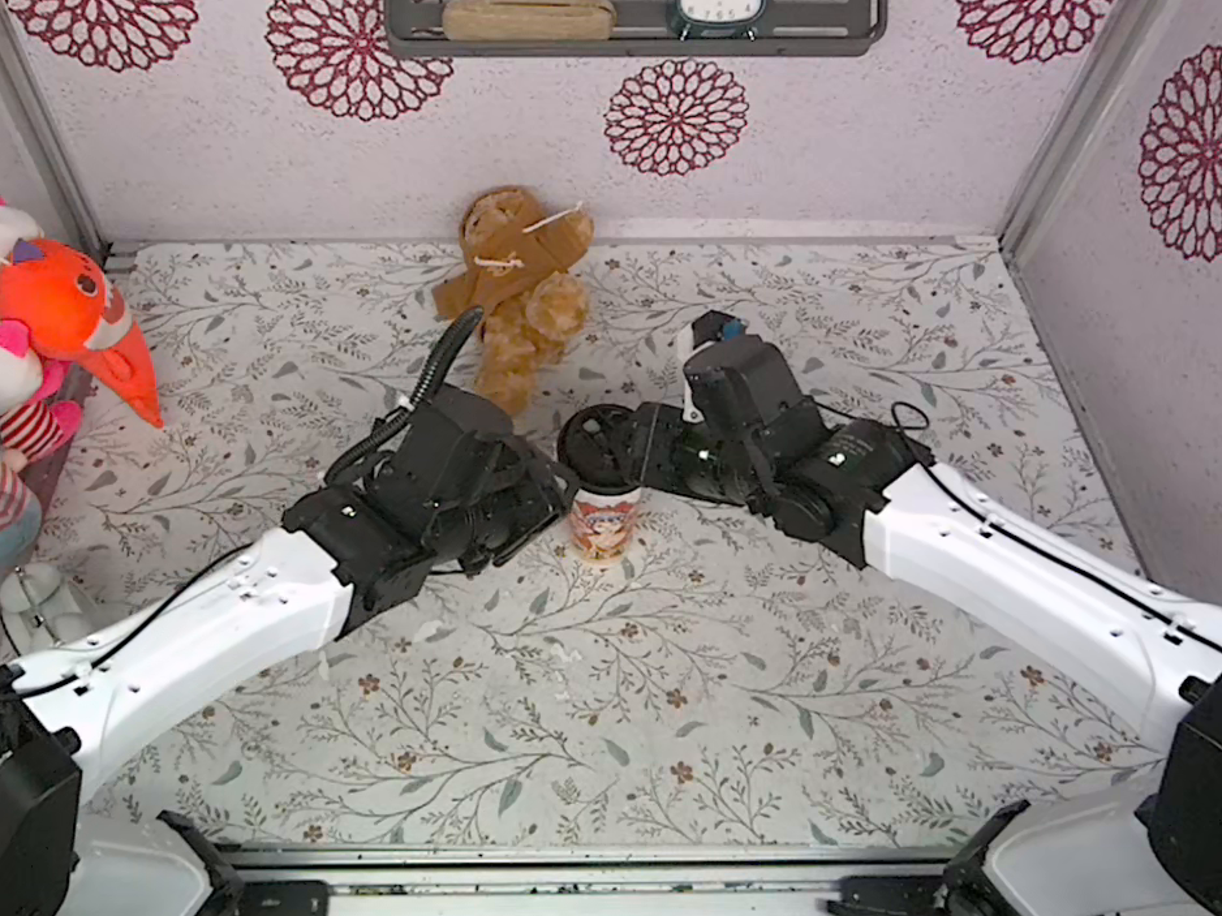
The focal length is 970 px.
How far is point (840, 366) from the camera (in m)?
1.122
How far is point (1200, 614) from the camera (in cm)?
46.3
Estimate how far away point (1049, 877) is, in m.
0.606
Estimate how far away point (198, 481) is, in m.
1.021
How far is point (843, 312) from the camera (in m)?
1.179
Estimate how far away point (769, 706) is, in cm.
87.2
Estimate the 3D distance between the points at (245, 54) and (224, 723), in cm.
69.0
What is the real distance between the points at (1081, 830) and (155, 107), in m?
1.078
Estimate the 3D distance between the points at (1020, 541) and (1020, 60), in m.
0.772
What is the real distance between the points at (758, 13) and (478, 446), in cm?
53.4
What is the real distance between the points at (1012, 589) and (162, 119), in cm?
99.7
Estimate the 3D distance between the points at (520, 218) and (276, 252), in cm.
33.1
